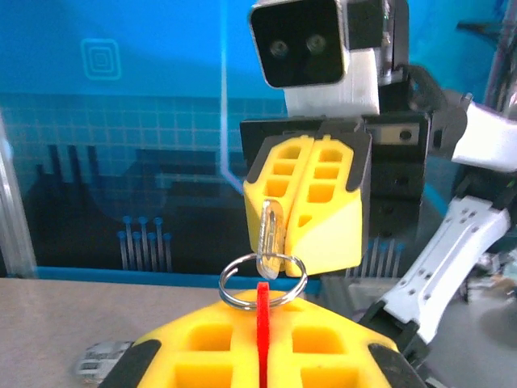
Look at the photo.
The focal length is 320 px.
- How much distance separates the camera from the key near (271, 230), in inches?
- Approximately 4.3 in.
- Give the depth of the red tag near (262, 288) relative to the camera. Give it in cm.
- The red tag near (262, 288) sits about 8.7 cm away.
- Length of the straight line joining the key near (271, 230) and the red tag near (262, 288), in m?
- I'd say 0.027 m.
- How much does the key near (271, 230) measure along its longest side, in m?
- I'd say 0.029 m.
